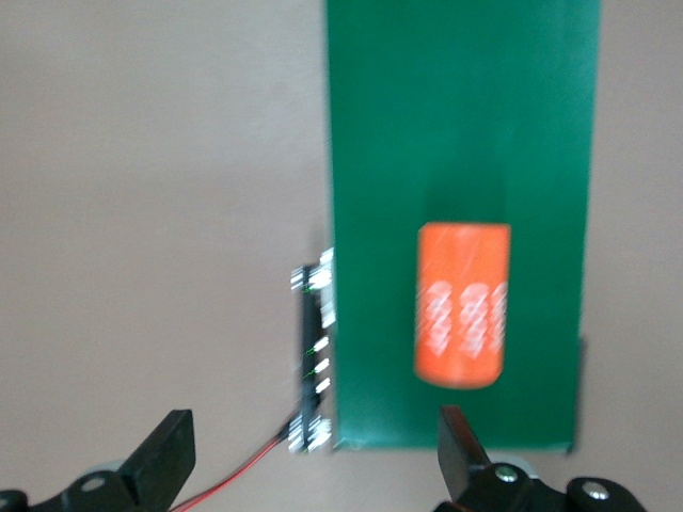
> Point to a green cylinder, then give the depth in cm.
This photo doesn't show any green cylinder.
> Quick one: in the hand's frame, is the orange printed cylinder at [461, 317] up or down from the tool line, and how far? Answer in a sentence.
According to the wrist camera, the orange printed cylinder at [461, 317] sits relative to the claw's center line at 3.0cm up.
